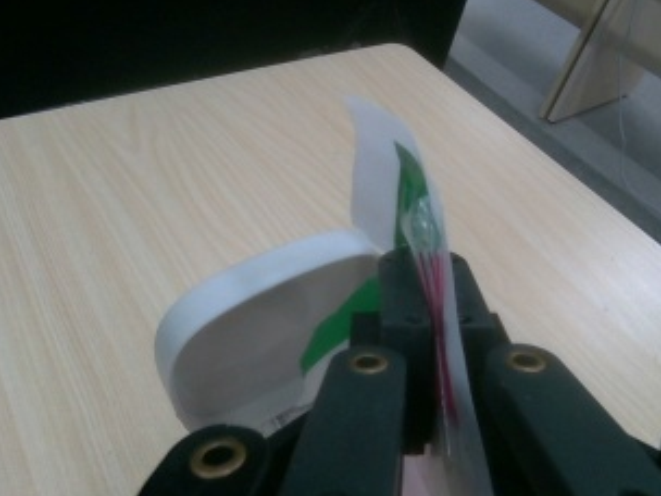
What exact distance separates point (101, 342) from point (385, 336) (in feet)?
0.881

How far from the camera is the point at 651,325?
1.139ft

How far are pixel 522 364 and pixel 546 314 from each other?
310 millimetres

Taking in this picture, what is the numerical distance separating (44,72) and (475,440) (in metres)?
0.942

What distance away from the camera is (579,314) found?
1.139 feet

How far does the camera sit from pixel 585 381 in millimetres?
311

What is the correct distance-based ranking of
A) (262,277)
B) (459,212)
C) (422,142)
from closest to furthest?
(262,277) → (459,212) → (422,142)

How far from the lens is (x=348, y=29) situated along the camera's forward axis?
3.849 feet

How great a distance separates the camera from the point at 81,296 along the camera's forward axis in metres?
0.318

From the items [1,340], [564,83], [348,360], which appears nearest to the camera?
[348,360]

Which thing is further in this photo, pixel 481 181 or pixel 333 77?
pixel 333 77

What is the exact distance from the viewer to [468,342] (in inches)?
3.05

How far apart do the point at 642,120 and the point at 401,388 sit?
2.209 metres

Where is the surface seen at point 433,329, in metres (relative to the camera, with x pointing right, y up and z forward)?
(0.018, -0.014, 0.080)

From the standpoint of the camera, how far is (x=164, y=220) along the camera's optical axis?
0.366m

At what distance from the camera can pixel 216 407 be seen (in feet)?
0.437

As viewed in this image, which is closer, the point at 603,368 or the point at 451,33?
the point at 603,368

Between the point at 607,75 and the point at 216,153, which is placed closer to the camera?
the point at 216,153

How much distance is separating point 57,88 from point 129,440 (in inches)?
30.42

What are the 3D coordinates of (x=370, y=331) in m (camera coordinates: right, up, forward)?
(0.008, -0.015, 0.087)

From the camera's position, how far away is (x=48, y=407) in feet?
0.894

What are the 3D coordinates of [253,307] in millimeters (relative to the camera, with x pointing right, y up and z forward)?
(-19, -15, 121)

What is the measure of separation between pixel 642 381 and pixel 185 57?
92.1cm
